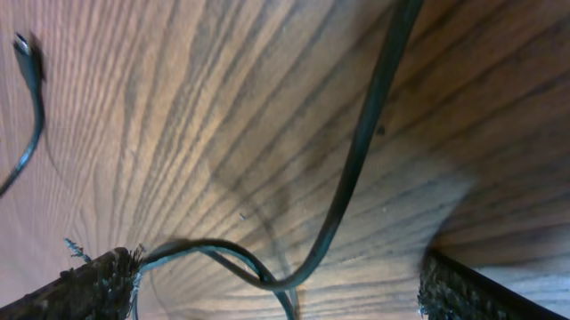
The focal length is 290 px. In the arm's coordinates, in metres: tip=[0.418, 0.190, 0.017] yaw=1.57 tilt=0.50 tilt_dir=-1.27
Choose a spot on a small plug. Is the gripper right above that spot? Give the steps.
Small plug: pixel (28, 54)
Spot straight below the gripper: (312, 216)
Gap right in the image ≈ -0.166 m
Gap up in the image ≈ 0.044 m
Image right, in the arm's axes = (cos(yaw), sin(yaw)) = (cos(1.57), sin(1.57)) = (0.001, 1.000)
Image up, in the arm's axes = (-sin(yaw), cos(yaw)) = (-1.000, 0.001)
Move = gap right * image right + gap up * image up = -0.166 * (0.001, 1.000) + 0.044 * (-1.000, 0.001) = (-0.044, -0.166) m
New position = tip + move = (0.418, 0.190) + (-0.044, -0.166) = (0.374, 0.024) m
Distance to move = sqrt((-0.044)^2 + (-0.166)^2) = 0.172 m
Lined up (within 0.02 m)? 0.172 >= 0.02, so no
